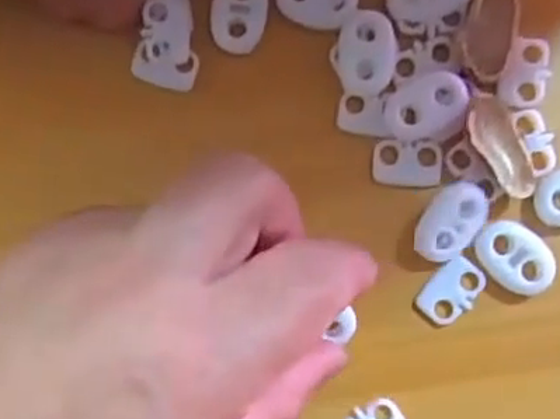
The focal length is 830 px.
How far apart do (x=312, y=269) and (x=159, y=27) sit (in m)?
0.091

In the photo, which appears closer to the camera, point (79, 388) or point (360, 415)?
point (79, 388)

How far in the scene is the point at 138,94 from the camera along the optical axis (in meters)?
0.238

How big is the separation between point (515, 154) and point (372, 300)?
5.4 cm

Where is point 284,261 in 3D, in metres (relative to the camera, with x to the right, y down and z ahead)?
(0.001, 0.011, 0.179)

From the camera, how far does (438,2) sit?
0.771 feet

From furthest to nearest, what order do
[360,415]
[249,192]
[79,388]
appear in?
1. [360,415]
2. [249,192]
3. [79,388]

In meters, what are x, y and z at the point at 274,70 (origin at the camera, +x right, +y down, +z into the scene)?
(-0.002, -0.038, 0.236)

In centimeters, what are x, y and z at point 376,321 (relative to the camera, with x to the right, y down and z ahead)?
(2.7, 3.1, 23.1)

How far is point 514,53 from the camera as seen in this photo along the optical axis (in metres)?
0.235

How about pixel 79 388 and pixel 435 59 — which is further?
pixel 435 59

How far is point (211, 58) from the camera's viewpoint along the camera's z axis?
237 mm

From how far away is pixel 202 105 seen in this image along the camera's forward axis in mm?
237

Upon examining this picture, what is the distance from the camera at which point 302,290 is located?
0.583 ft

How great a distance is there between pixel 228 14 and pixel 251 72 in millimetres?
17

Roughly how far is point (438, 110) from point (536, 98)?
0.027 m

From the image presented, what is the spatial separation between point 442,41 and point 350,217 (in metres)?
0.054

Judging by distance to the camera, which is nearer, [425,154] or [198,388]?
[198,388]

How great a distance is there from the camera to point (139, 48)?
234 millimetres

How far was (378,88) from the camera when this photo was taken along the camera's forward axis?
9.12 inches

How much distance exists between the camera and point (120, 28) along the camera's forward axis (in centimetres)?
23.3

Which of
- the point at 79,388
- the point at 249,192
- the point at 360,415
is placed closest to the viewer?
the point at 79,388
